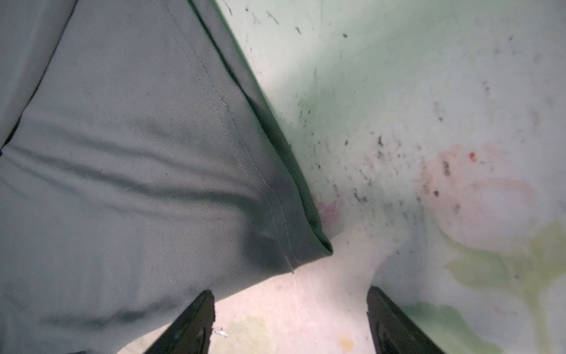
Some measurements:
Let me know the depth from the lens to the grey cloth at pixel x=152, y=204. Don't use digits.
Fourteen centimetres
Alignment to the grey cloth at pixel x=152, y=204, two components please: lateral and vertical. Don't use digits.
Nine centimetres left, then one centimetre up
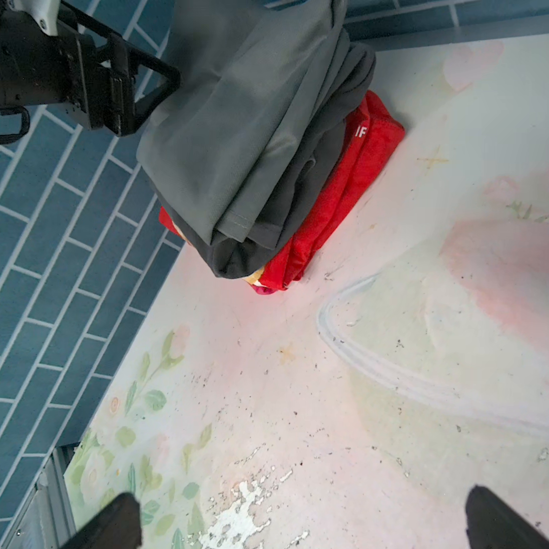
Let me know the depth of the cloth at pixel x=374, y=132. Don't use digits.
Thirty-two centimetres
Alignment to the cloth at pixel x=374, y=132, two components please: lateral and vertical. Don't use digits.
Eight centimetres right, then nine centimetres up
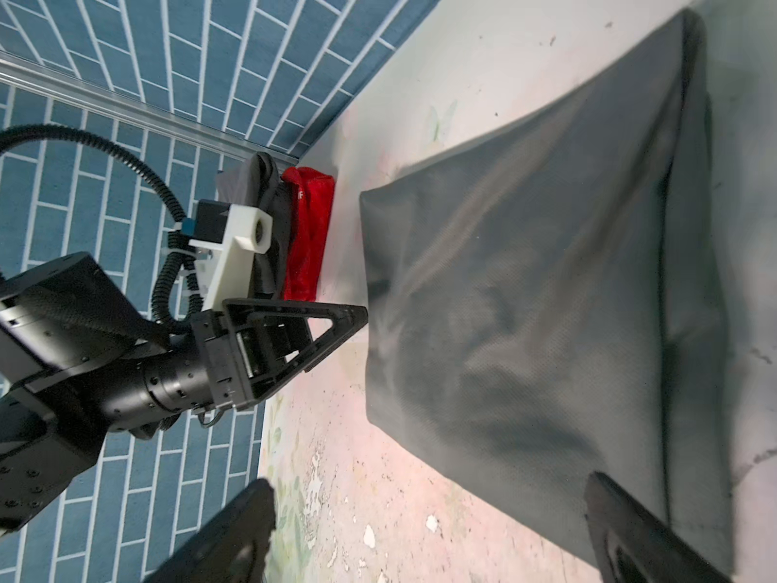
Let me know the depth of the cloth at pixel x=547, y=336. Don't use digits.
Sixteen centimetres
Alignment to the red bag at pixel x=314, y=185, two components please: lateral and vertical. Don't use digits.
Fifteen centimetres left, then two centimetres up
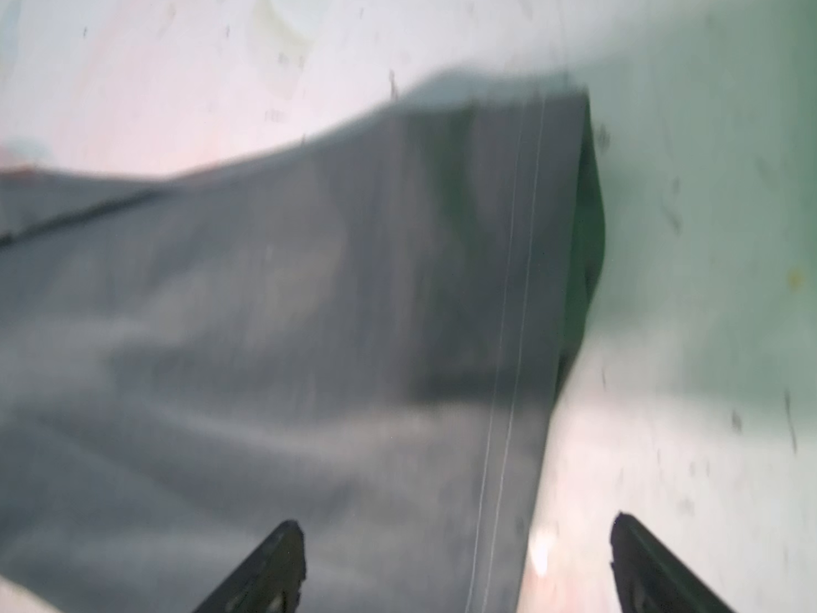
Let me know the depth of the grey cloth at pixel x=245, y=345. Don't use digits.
Seventeen centimetres
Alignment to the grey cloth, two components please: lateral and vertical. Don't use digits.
Nine centimetres left, then zero centimetres up
